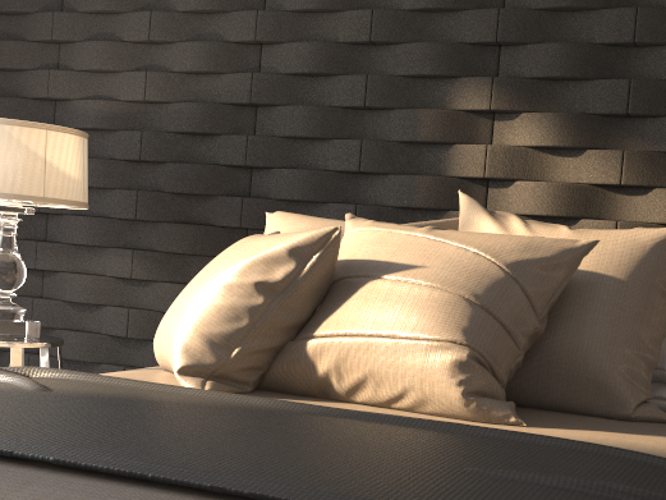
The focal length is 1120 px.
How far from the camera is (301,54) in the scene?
358 centimetres

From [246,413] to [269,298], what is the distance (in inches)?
18.5

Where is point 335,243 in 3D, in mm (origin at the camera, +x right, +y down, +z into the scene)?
(6, -13, 2400)

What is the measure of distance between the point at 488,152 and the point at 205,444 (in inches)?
73.3

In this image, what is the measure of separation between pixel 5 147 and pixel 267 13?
0.95 metres

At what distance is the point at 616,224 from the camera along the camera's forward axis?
3.16 metres

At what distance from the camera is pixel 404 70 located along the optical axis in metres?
3.45

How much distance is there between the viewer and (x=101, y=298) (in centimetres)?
386

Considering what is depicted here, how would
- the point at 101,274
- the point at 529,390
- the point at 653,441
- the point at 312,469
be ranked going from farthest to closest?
the point at 101,274
the point at 529,390
the point at 653,441
the point at 312,469

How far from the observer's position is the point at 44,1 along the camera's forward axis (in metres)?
4.03

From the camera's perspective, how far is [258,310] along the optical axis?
2391mm

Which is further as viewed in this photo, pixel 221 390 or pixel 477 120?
pixel 477 120

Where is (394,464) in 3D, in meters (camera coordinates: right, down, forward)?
(0.09, 0.31, 1.61)

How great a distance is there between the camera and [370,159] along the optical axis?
11.4 ft

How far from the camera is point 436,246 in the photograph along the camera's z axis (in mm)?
2439

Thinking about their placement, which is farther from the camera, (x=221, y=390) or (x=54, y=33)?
(x=54, y=33)

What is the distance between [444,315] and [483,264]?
17 centimetres

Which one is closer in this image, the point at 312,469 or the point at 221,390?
the point at 312,469

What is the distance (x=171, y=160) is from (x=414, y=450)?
225 cm

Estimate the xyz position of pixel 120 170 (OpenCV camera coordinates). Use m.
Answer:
(-0.72, -0.27, 3.87)

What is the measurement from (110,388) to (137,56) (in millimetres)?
1942

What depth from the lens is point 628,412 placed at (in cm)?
241

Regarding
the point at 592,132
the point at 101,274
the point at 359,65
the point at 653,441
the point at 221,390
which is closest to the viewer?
the point at 653,441
